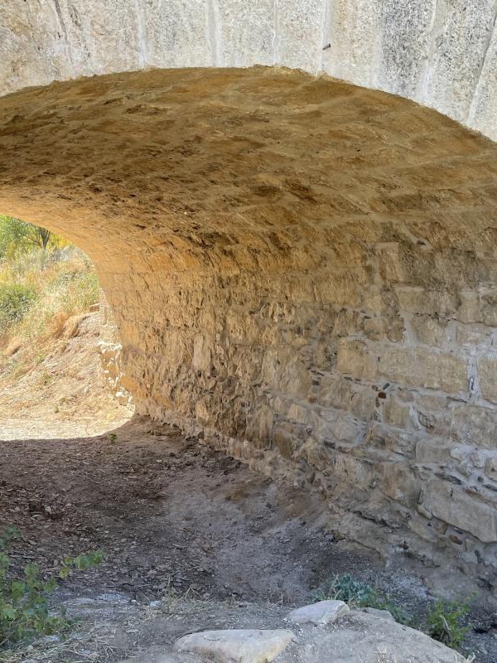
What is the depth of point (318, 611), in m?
2.64
